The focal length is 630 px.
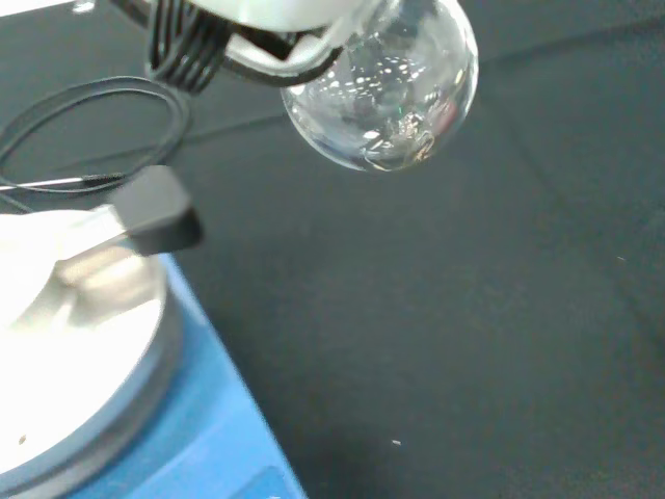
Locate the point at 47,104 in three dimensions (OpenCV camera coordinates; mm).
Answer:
(-254, -129, 565)

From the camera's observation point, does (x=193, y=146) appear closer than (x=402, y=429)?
No

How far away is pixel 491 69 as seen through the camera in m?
0.521

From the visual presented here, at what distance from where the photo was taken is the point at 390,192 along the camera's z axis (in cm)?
43.1

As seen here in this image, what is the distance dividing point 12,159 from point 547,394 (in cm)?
43.5

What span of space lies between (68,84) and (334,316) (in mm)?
378

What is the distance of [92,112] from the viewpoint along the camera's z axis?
546mm

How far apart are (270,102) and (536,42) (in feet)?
0.755

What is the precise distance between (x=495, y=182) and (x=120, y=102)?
0.330m

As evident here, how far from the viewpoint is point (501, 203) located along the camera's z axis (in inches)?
16.20

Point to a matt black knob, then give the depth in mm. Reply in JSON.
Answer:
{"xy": [157, 211], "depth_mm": 259}

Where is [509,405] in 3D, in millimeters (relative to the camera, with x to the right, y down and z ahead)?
(86, 77, 314)

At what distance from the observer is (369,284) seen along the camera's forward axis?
1.241 feet

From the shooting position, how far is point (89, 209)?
0.458 m

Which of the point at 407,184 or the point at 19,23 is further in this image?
the point at 19,23

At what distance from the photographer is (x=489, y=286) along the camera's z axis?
0.366 m

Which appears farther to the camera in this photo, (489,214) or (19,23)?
(19,23)

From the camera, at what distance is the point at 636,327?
0.336 meters

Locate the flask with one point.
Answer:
[391,88]
